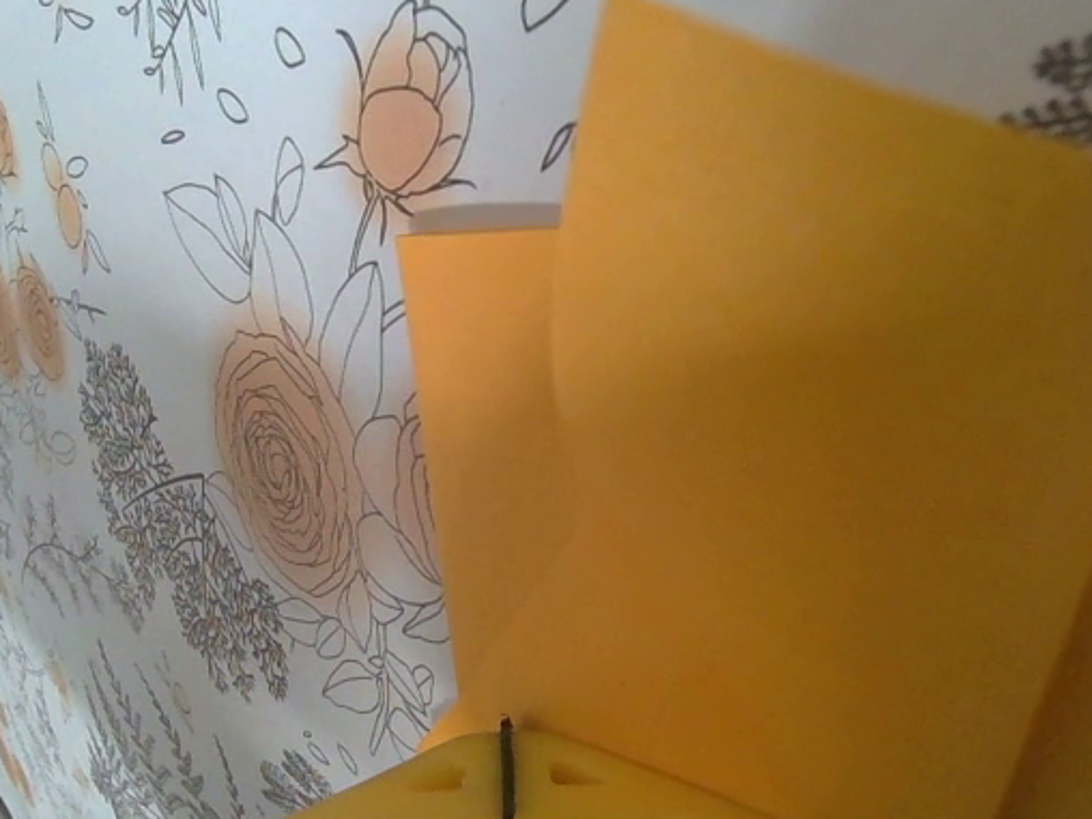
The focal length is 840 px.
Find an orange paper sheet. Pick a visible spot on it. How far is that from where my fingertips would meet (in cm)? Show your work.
Where the fingertips would meet: pixel (509, 772), depth ≈ 9.3 cm
Orange paper sheet: pixel (863, 336), depth ≈ 5.3 cm
Forward = object depth - fingertip depth = 5.3 - 9.3 = -4.0 cm
Right of the fingertips ≈ 2.2 cm
Down from the fingertips ≈ -4.3 cm
Straight-line distance = √(forward² + right² + down²) = √((-4.0)² + 2.2² + (-4.3)²) = 6.3 cm
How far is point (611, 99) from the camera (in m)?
0.062
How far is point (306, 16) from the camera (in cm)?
8.9
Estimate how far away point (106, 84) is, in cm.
13.0
